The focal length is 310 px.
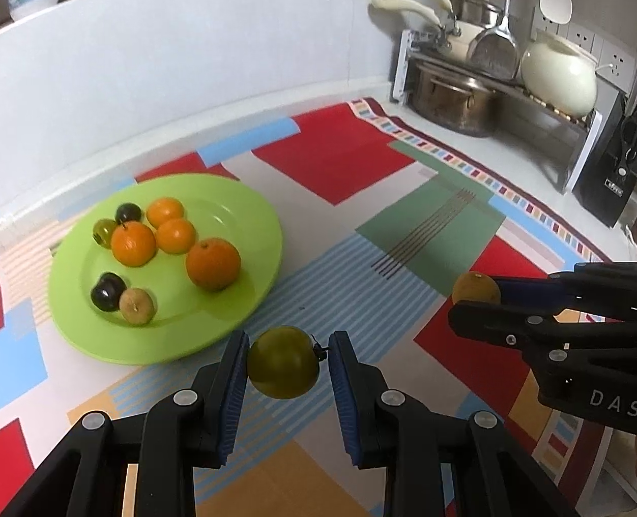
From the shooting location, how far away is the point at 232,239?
26.7 cm

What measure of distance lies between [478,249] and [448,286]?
0.234ft

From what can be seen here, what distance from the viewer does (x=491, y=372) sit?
20.4cm

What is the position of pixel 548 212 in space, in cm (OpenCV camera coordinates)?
(34.9, -6.8, 37.3)

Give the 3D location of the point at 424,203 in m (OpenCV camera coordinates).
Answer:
(0.124, -0.064, 0.343)

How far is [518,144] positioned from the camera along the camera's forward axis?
0.55 metres

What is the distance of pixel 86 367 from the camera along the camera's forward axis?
6.88 inches

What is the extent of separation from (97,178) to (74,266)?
0.12 meters

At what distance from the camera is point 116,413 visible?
158 millimetres

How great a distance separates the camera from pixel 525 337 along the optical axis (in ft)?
0.33

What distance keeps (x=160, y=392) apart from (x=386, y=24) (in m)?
0.66

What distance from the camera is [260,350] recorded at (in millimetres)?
107

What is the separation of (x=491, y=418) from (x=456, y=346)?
0.17 meters

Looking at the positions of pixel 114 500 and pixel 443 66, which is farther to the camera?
pixel 443 66

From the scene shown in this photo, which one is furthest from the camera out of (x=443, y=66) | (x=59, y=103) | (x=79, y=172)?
(x=443, y=66)

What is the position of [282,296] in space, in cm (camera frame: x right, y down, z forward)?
(-2.8, 2.9, 24.0)

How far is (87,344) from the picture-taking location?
0.557ft

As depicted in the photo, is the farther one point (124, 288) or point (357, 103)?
point (357, 103)

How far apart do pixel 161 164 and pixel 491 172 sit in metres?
0.47

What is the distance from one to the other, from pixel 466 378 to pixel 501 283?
90 millimetres

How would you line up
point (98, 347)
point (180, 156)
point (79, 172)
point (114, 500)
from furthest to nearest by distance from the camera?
1. point (180, 156)
2. point (79, 172)
3. point (98, 347)
4. point (114, 500)

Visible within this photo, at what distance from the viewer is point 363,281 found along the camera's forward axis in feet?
0.84

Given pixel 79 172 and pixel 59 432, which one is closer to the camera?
pixel 59 432
